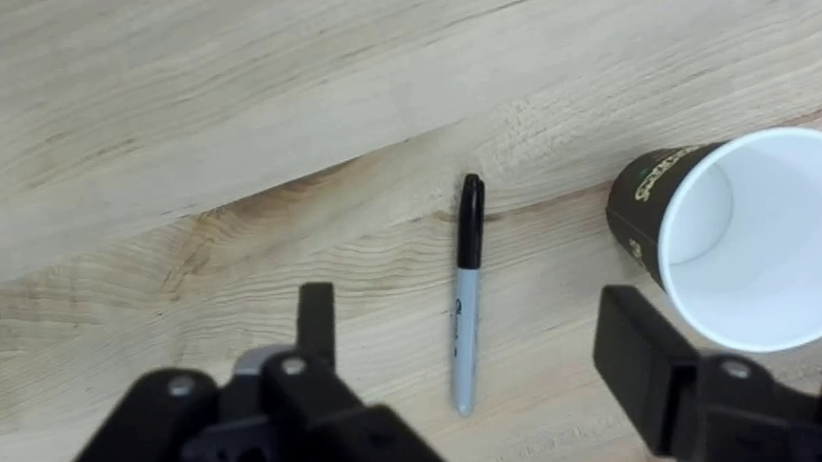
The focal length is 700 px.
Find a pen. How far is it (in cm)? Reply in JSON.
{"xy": [471, 221], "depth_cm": 37.6}
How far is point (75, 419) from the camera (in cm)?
42.0
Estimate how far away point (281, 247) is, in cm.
39.2
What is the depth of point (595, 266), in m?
0.39
